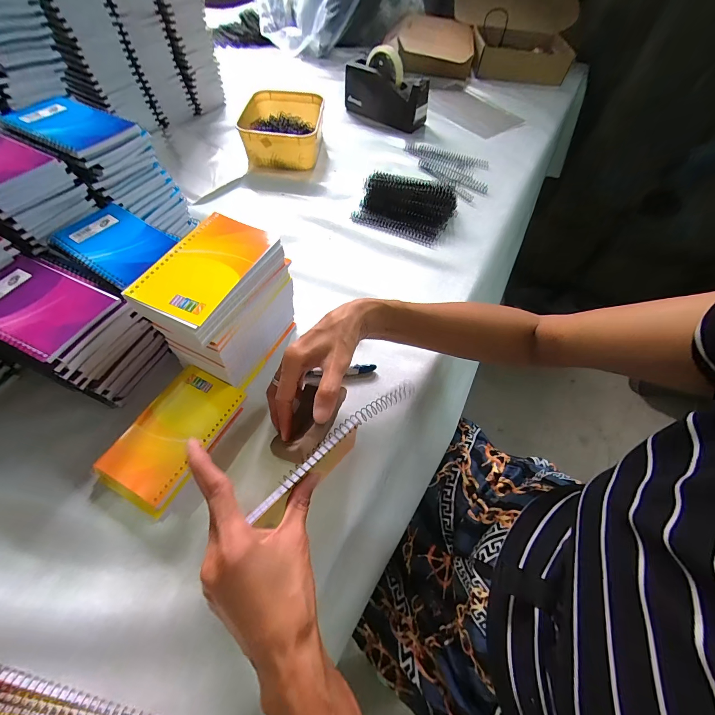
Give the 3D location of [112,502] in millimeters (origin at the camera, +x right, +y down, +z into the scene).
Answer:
(-242, 144, 310)

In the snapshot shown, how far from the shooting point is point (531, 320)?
13.96 inches

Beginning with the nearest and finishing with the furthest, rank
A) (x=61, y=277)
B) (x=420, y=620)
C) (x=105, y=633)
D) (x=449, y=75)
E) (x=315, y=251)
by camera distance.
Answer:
(x=105, y=633) < (x=61, y=277) < (x=420, y=620) < (x=315, y=251) < (x=449, y=75)

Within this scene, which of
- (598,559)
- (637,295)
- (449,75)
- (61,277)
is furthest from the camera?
(637,295)

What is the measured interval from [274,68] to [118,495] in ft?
4.333

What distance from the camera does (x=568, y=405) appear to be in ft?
4.363

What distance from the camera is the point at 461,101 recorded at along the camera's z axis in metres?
0.896

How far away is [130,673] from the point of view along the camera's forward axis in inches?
9.66

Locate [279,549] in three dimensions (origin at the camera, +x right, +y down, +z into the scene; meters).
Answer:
(-0.055, 0.135, 0.220)

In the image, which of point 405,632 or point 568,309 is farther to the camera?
point 568,309

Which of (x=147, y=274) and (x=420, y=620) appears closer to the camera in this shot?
(x=147, y=274)

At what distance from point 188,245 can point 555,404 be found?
1.484 m

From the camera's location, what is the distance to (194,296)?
0.278m

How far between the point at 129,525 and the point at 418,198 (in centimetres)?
61.6

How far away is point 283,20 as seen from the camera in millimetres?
978

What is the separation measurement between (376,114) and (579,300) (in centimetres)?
144.4

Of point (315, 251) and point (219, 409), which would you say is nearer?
point (219, 409)

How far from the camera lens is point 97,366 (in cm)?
31.7

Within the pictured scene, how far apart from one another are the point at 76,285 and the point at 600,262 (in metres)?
1.830

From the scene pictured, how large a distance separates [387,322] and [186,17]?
81.7 centimetres

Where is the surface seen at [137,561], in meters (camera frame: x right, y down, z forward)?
(-0.200, 0.186, 0.285)

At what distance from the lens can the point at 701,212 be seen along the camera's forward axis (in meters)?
1.167

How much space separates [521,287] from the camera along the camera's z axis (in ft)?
5.322
